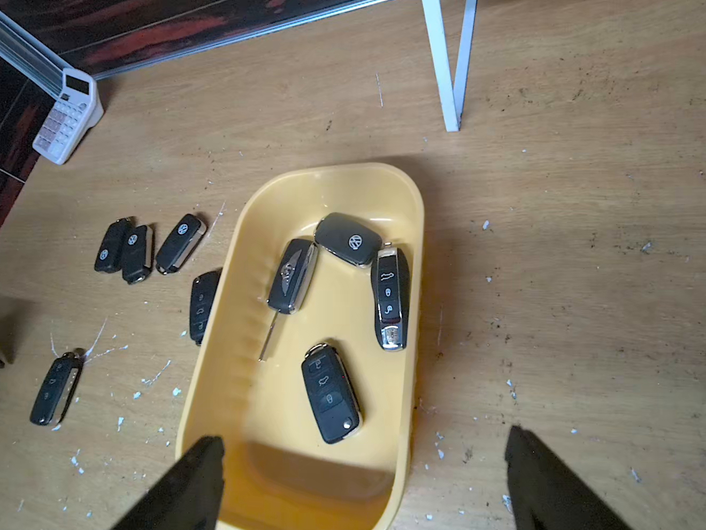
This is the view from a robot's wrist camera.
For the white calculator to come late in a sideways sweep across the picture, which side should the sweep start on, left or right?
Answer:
right
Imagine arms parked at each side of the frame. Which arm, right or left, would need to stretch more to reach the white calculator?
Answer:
right
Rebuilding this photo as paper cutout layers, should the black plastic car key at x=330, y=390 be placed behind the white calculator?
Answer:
no
